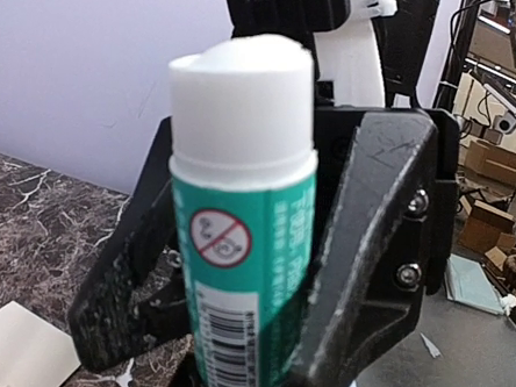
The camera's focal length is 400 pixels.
Is the gripper opening of 0.9 cm wide enough to fit around the small white cap at pixel (241, 94)?
1) Yes
2) No
-> 2
Camera directions only: what left/right, up/down and forward/back move takes the small white cap at pixel (241, 94) to the glue stick at pixel (243, 162)?
-> 0.0 cm to the right, 0.8 cm down and 0.2 cm forward
